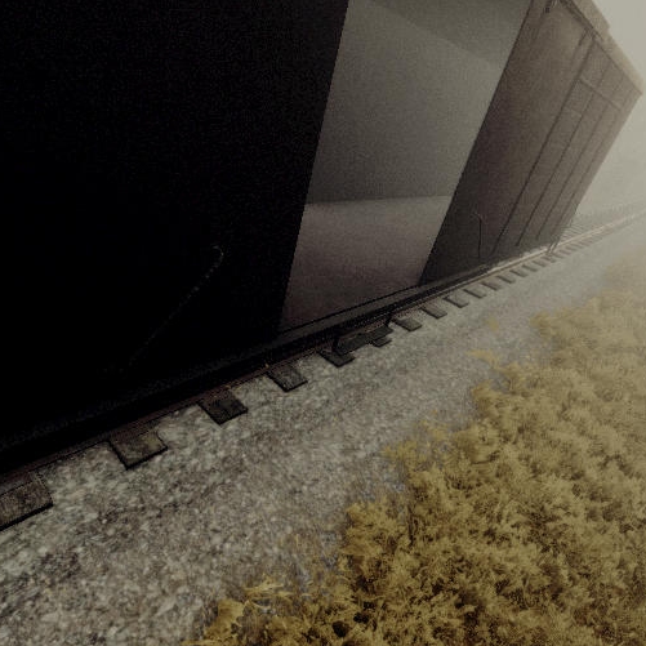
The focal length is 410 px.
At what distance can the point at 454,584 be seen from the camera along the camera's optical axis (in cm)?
410

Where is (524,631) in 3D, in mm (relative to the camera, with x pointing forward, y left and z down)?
(3642, -1769, 2733)

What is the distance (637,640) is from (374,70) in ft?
29.3

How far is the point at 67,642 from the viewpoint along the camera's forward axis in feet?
8.68

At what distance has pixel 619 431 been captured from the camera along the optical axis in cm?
681

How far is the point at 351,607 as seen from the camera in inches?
139

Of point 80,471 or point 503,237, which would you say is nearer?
point 80,471

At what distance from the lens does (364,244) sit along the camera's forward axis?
699cm

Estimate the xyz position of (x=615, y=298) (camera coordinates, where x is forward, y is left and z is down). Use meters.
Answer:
(12.33, -8.36, -0.67)

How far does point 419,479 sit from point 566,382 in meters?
4.75

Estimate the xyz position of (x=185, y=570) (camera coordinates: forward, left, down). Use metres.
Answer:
(3.23, 1.13, 2.02)

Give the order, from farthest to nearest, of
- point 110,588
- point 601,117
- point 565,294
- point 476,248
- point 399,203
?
point 565,294 > point 399,203 > point 601,117 > point 476,248 > point 110,588

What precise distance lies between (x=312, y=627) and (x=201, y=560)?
1091 mm

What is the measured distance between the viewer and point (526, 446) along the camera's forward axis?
6.28 m

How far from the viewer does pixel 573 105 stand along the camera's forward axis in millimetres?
6914

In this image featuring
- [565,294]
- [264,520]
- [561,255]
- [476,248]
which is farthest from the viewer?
[561,255]

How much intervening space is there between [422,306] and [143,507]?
20.8 ft

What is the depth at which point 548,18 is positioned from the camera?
15.7 feet

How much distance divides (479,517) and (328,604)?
1.75 metres

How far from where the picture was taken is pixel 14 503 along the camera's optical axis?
3.14m

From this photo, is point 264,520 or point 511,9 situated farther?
point 511,9

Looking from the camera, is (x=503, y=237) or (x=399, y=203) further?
(x=399, y=203)

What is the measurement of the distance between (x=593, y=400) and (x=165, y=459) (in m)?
7.01
